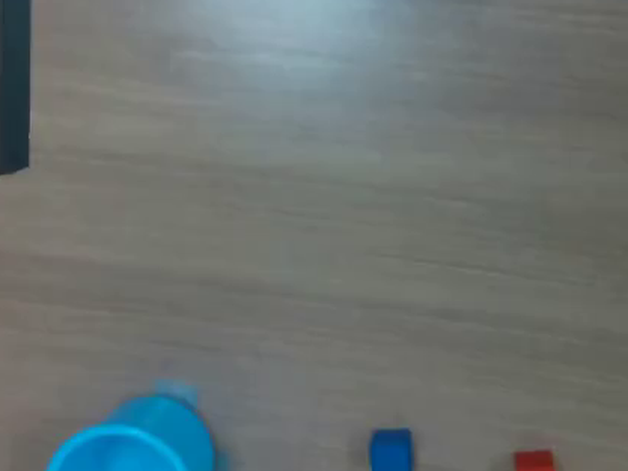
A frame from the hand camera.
[INFO] range to the black tape strip at (x=12, y=53): 62.0 cm
[INFO] lens-to-point at (x=14, y=100) distance: 62.7 cm
[INFO] the point at (x=574, y=416) distance from viewpoint: 61.2 cm
[INFO] lens-to-point at (x=323, y=57) distance: 58.8 cm
[INFO] viewer distance to the point at (x=491, y=15): 56.6 cm
[INFO] real distance the point at (x=205, y=215) to the black tape strip at (x=12, y=53): 16.4 cm
[INFO] d(the point at (x=491, y=15), the point at (x=369, y=411)): 27.7 cm
